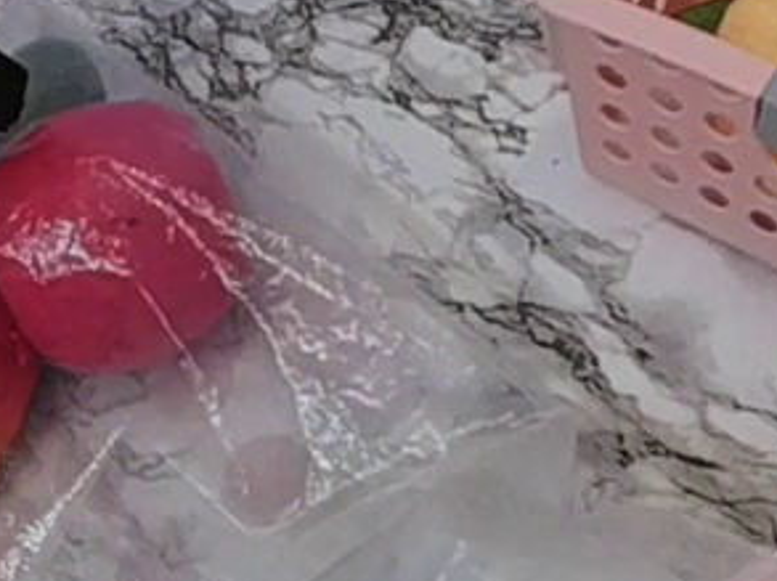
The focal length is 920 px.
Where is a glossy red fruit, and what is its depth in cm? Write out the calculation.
Location: (110, 210)
Opposite edges: (3, 296), (223, 178)
Span in pixels = sqrt((223 - 3)^2 + (296 - 178)^2) = 250 px
Real span ≈ 6.4 cm
Distance = focal length * real span / span in pixels = 920 * 6.4 / 250 = 23.6 cm
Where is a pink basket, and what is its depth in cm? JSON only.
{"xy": [680, 112], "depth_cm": 19.5}
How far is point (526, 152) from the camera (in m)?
0.267
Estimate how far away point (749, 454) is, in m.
0.215
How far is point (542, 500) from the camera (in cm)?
22.7
